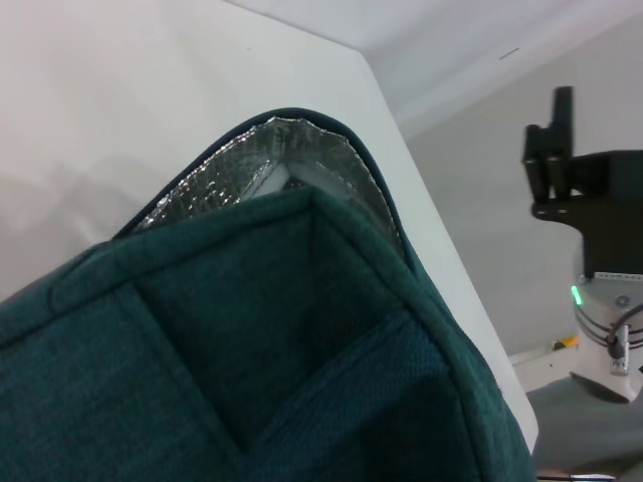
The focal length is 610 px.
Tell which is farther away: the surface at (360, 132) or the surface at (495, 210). surface at (495, 210)
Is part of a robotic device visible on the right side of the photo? Yes, part of a robotic device can be seen on the right.
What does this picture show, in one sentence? An insulated fabric bag with a shiny lining sits partly open on a white table, with part of a robot arm visible at the right.
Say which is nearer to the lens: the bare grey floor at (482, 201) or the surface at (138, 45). surface at (138, 45)
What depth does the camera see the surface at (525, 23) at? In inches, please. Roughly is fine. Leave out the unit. 42
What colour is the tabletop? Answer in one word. White
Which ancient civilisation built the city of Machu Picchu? Machu Picchu was built by the Inca civilisation.
